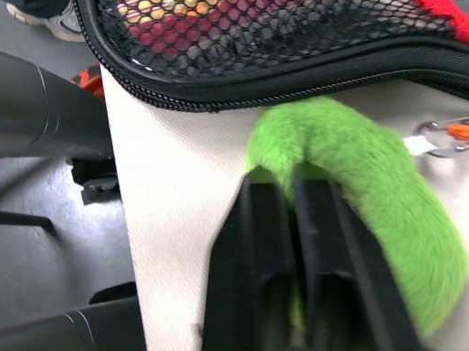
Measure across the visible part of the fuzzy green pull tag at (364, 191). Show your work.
True size ≈ 7.1 cm
Opposite edges: (273, 107), (464, 285)
Size in pixels = sqrt((464 - 273)^2 + (285 - 107)^2) = 261 px
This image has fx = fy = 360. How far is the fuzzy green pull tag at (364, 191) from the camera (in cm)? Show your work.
Depth = focal length * true size / size in pixels = 360 * 7.1 / 261 = 9.8 cm
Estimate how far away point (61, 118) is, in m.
0.375
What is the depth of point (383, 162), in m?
0.094
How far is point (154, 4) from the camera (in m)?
0.114
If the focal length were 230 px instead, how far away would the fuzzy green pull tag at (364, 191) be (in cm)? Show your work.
Depth = focal length * true size / size in pixels = 230 * 7.1 / 261 = 6.3 cm
